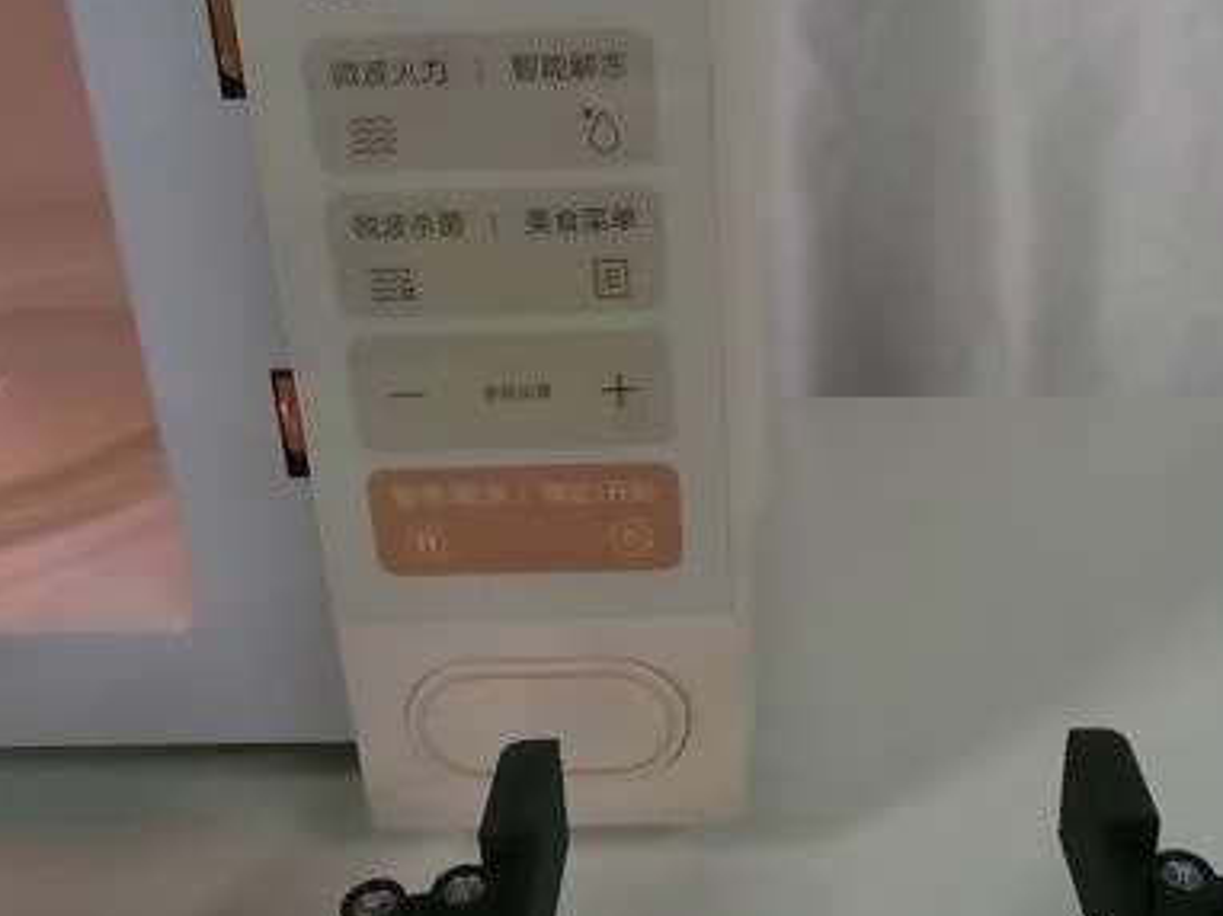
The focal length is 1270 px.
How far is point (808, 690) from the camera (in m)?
0.334
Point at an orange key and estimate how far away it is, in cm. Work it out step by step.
Pixel: (526, 517)
Edge pixels: (373, 524), (680, 515)
Apparent span = sqrt((680 - 373)**2 + (524 - 515)**2) = 307 px
Real span ~ 5.9 cm
Distance from the camera = focal length * real span / apparent span = 1270 * 5.9 / 307 = 24.4 cm
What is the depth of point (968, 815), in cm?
29.1
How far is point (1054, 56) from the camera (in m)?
0.541
